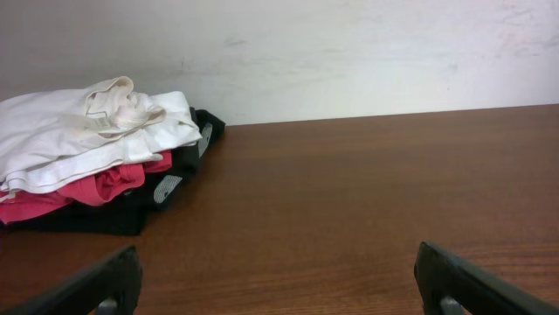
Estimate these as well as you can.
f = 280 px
**Find the depth of pixel 146,198.**
Roughly 0.346 m.

**Estimate the real-world distance between pixel 242,118 and pixel 146,198.**
0.319 m

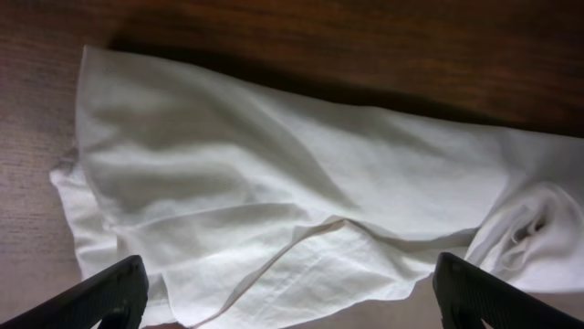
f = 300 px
**Find the depth of pixel 107,166.**
Roughly 0.136 m.

**Estimate the real-world distance between pixel 546,131 and pixel 294,217.**
0.171 m

